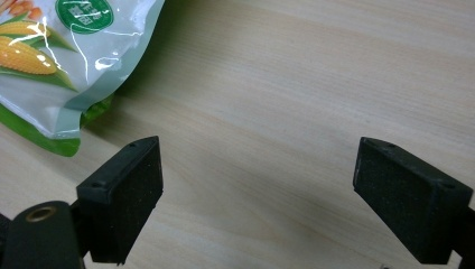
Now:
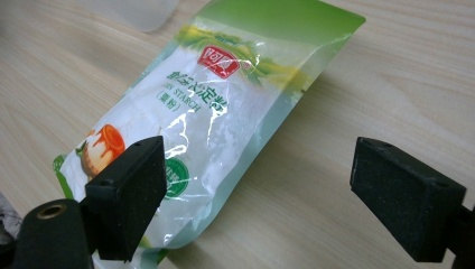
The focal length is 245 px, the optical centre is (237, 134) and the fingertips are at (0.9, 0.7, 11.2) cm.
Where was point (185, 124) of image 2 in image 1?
out of view
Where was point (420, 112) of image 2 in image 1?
out of view
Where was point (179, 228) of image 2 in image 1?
[104, 68]
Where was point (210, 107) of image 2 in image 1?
out of view
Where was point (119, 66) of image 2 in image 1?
out of view
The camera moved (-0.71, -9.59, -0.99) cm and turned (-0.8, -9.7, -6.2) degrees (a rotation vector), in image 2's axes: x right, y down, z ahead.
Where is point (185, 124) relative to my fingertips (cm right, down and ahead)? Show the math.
Same point in image 1: out of view, so can't triangulate
Estimated depth ≈ 15.3 cm
Right of the camera = (x - centre x) × depth / focal length = (185 - 237) × 15.3 / 245 = -3.2 cm
Down from the camera = (y - centre y) × depth / focal length = (124 - 134) × 15.3 / 245 = -0.6 cm
Offset = (right, down, depth) - fingertips = (-3.2, -0.6, 15.3) - (0.9, 0.7, 11.2) = (-4.1, -1.3, 4.1) cm
Between the fingers? no
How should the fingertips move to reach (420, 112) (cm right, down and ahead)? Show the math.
Same point in image 1: out of view, so can't triangulate
Estimated depth ≈ 15.4 cm
Right of the camera ≈ 11.7 cm
Down from the camera ≈ -1.4 cm
Offset = (right, down, depth) - fingertips = (11.7, -1.4, 15.4) - (0.9, 0.7, 11.2) = (10.8, -2.1, 4.2) cm
Between the fingers? no
